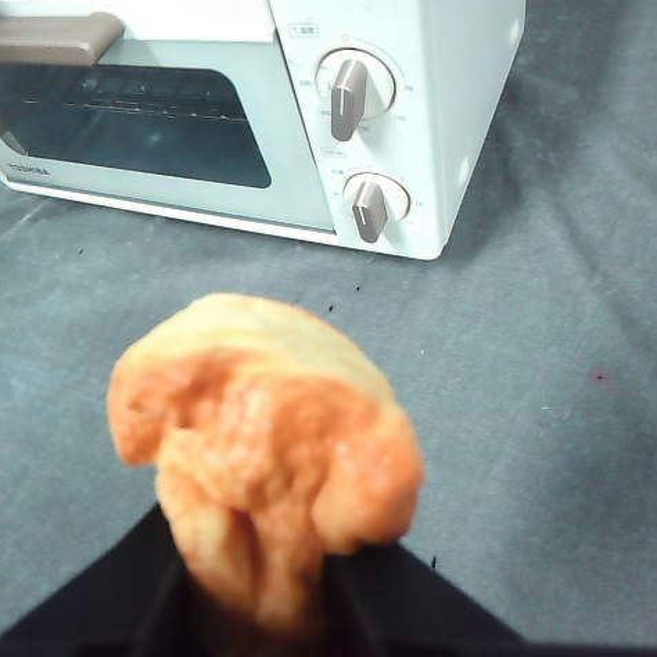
7 centimetres: is the golden-orange bread wider than that? (Y/N) N
Between the oven and the golden-orange bread, which is further from where the shot was taken? the oven
